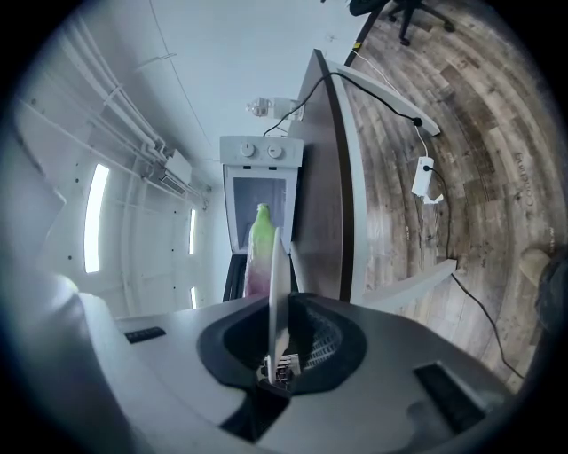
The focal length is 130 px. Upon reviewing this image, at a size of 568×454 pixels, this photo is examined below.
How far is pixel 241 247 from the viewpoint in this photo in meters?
0.520

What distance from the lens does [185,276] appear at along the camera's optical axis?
332.7cm

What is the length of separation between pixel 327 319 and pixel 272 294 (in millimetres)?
42

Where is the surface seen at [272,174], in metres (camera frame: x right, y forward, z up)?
(-0.042, 0.406, 0.157)

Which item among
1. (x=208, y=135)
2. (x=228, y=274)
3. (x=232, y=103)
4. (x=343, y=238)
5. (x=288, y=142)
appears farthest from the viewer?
(x=208, y=135)

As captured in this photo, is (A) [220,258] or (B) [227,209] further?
(A) [220,258]

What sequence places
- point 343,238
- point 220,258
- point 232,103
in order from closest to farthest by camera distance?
point 343,238, point 232,103, point 220,258

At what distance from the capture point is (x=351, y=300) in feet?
0.702

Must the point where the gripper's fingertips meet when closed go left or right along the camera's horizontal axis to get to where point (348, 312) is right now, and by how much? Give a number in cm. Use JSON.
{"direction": "right", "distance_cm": 4.3}

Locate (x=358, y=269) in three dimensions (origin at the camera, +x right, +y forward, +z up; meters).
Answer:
(0.132, 0.219, -0.082)

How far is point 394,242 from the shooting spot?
2.584 feet

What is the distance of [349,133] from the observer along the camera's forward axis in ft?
0.729

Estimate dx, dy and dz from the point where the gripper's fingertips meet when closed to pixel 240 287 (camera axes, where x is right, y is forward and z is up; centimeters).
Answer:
(-14.0, 29.2, -15.4)

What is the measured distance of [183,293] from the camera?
314.8 centimetres

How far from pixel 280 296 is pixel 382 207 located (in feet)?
3.689

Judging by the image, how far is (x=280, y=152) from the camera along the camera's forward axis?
13.38 inches

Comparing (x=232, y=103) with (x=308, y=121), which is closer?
(x=308, y=121)

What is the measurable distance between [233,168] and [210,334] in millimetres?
421

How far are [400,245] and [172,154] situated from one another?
3685 mm

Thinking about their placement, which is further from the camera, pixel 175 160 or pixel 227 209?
pixel 175 160

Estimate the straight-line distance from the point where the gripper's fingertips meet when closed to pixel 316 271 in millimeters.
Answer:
225

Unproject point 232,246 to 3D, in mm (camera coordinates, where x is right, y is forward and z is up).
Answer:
(-203, 494, -85)

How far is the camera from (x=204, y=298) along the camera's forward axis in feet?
12.535

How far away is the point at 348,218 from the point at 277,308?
18.1cm

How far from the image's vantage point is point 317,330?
7.0 cm

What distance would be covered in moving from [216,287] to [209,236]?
5.735 feet

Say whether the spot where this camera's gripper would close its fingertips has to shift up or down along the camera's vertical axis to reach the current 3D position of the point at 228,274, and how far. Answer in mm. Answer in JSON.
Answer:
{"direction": "down", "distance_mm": 118}
